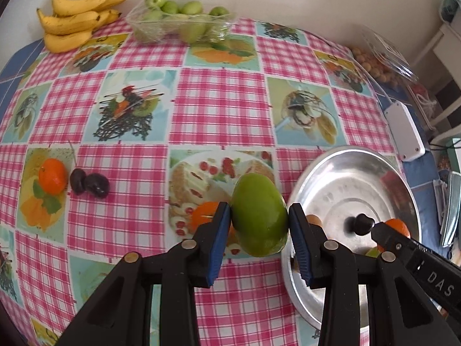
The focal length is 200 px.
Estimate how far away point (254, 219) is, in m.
0.110
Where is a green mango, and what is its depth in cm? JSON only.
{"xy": [259, 214], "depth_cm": 11.0}
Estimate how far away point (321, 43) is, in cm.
38.2
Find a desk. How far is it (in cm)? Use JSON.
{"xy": [202, 96], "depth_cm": 23.5}
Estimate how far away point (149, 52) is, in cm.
24.4
